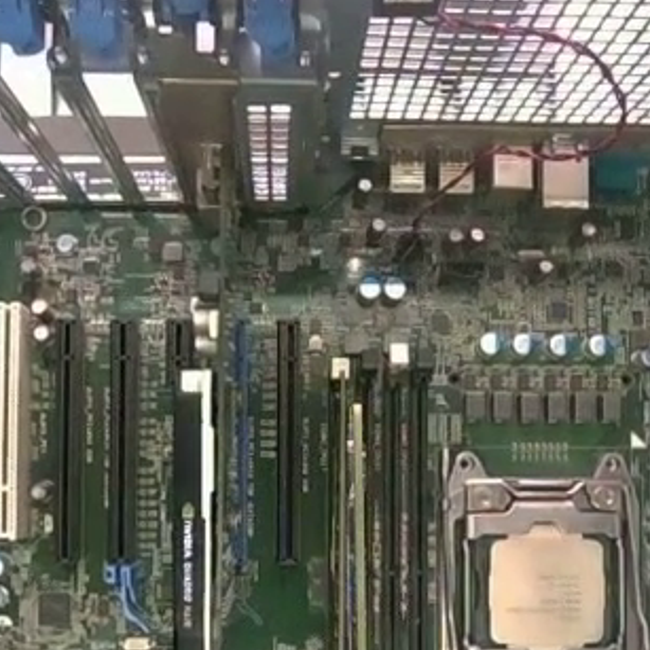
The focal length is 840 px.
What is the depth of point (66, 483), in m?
0.308
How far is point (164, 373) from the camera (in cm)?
31.6
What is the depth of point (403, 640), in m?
0.315
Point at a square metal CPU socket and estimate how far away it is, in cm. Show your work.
Pixel: (545, 608)
Edge pixels: (441, 589), (640, 589)
Size in the image = 640 - 441 = 199 px
Real size ≈ 7.6 cm
Distance = focal length × real size / size in the image = 840 × 7.6 / 199 = 32.1 cm
